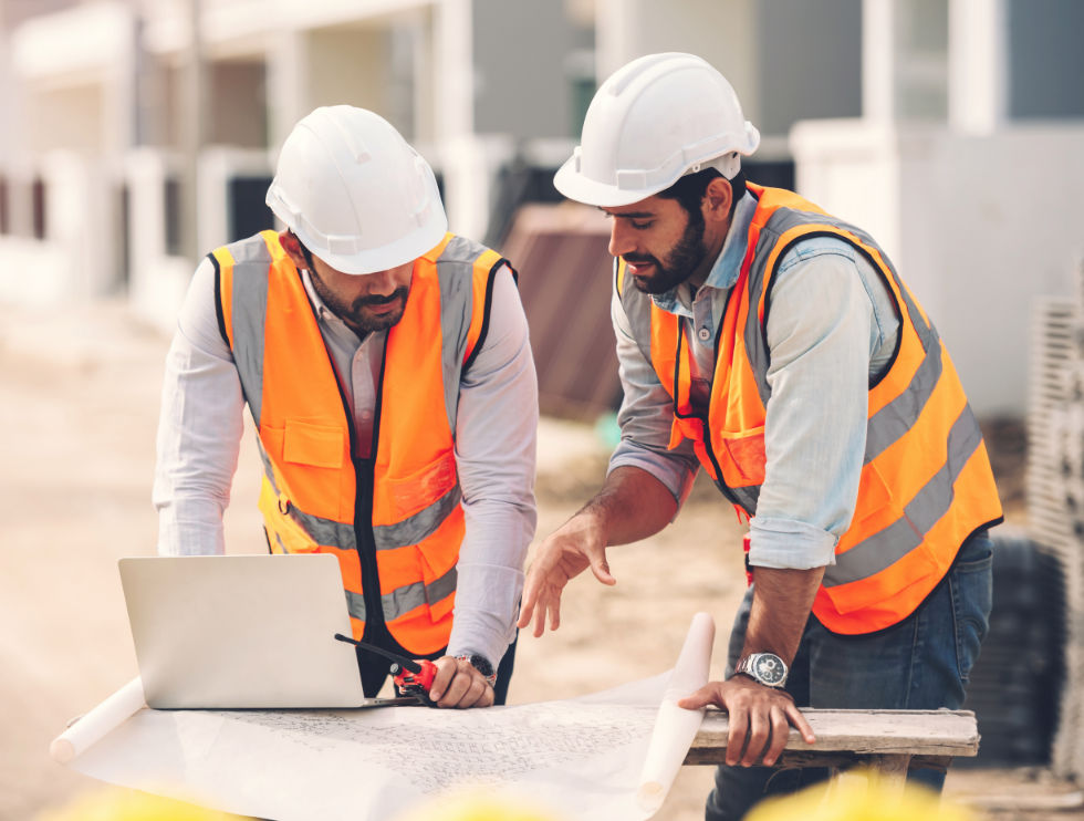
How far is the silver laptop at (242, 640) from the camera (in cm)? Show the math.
Opposite edges: (130, 632), (350, 629)
True span ≈ 33.8 cm
Span in pixels = √((350 - 130)² + (632 - 629)²) = 220 px
Focal length ≈ 2720 px
Depth = focal length · true span / span in pixels = 2720 · 33.8 / 220 = 417.9 cm
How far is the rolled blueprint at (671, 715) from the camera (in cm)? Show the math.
Opposite edges: (712, 616), (646, 816)
True span ≈ 31.2 cm
Span in pixels = √((712 - 646)² + (816 - 616)²) = 211 px
Depth = focal length · true span / span in pixels = 2720 · 31.2 / 211 = 402.2 cm
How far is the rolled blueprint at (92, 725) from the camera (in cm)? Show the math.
Opposite edges: (52, 756), (143, 688)
True span ≈ 16.8 cm
Span in pixels = √((143 - 52)² + (756 - 688)²) = 114 px
Depth = focal length · true span / span in pixels = 2720 · 16.8 / 114 = 400.8 cm
